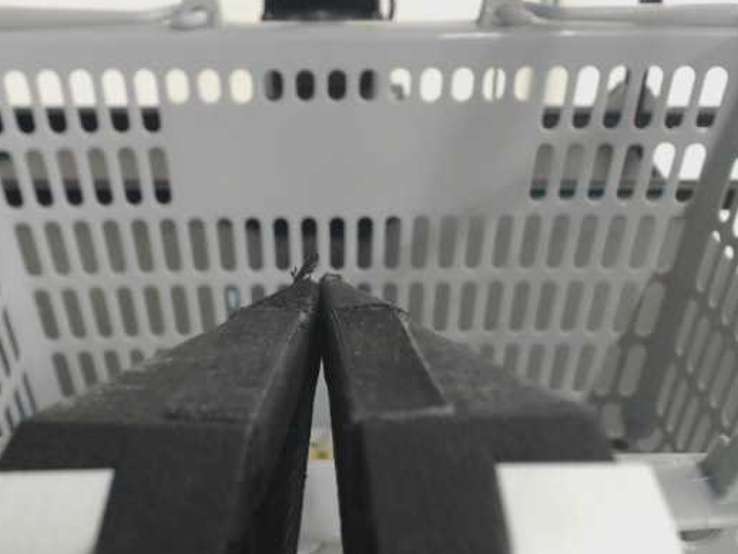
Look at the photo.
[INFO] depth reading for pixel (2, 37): 18in.
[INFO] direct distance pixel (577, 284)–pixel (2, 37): 14in.
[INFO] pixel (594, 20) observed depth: 19in.
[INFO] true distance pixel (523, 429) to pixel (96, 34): 17in.
